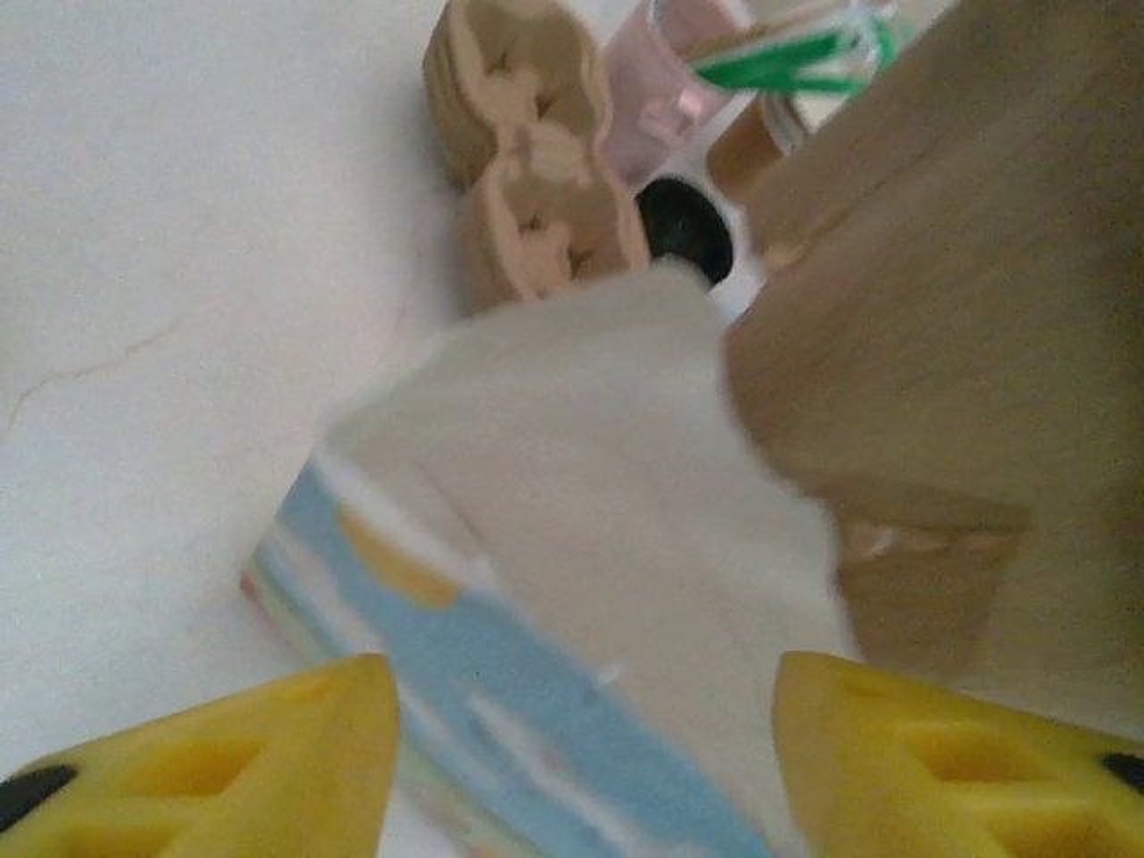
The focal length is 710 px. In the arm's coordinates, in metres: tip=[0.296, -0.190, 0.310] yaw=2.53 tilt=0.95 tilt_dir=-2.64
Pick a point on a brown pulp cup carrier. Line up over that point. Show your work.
Brown pulp cup carrier: pixel (549, 224)
Going straight down, the gripper lands at: (261, 698)
Gap right in the image ≈ 0.124 m
Gap up in the image ≈ 0.280 m
Image right, in the arm's axes = (cos(yaw), sin(yaw)) = (cos(2.53), sin(2.53)) = (-0.819, 0.574)
Image up, in the arm's axes = (-sin(yaw), cos(yaw)) = (-0.574, -0.819)
Move = gap right * image right + gap up * image up = 0.124 * (-0.819, 0.574) + 0.280 * (-0.574, -0.819) = (-0.262, -0.158) m
New position = tip + move = (0.296, -0.190) + (-0.262, -0.158) = (0.034, -0.348) m
Distance to move = sqrt((-0.262)^2 + (-0.158)^2) = 0.306 m
Lined up already (within 0.02 m)? 0.306 >= 0.02, so no
